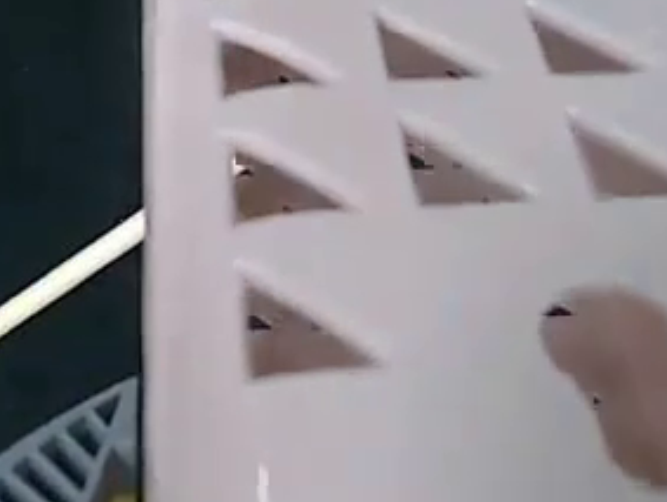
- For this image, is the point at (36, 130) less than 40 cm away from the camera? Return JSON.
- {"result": true}
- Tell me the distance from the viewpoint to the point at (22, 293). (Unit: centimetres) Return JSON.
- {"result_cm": 23.5}
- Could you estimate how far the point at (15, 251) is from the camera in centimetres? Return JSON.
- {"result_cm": 23.2}
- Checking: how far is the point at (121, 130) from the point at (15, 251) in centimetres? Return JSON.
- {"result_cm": 3.6}
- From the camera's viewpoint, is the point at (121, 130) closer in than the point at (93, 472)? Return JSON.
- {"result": false}
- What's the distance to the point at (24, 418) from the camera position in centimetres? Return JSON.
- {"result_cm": 24.4}
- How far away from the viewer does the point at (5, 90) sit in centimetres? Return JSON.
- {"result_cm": 22.1}
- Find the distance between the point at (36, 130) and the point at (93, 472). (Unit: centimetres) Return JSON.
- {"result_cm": 10.0}
